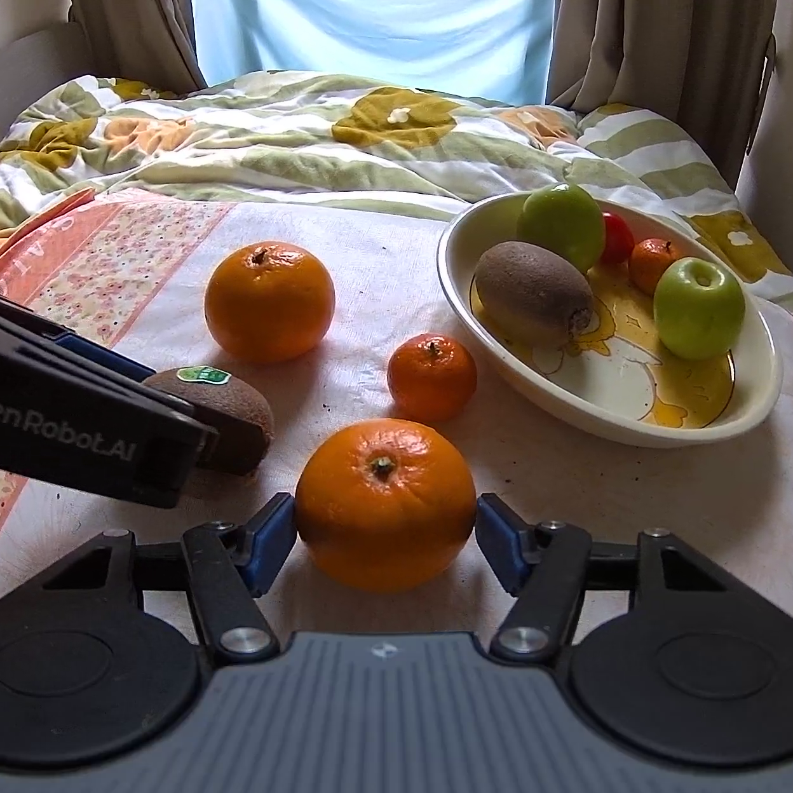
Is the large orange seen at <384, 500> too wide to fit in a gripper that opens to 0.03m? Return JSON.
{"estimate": true}
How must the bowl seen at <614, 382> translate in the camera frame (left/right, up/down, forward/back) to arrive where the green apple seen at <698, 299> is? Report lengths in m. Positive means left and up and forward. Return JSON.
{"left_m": -0.043, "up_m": 0.041, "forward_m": -0.020}
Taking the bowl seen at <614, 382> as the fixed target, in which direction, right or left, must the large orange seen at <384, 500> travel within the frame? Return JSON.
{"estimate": "right"}
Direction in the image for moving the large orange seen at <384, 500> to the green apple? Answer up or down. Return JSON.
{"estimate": "up"}
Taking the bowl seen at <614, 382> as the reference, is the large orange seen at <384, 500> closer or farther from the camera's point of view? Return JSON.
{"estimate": "closer"}
